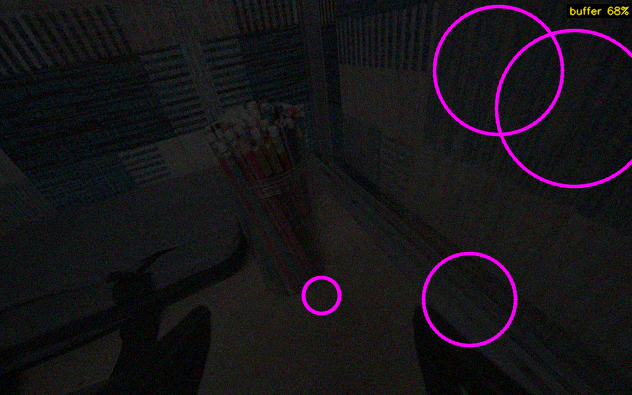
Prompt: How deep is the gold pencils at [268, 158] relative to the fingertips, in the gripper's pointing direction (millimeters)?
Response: approximately 106 millimeters

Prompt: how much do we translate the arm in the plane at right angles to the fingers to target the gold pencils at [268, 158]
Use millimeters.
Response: left by 36 millimeters, up by 34 millimeters

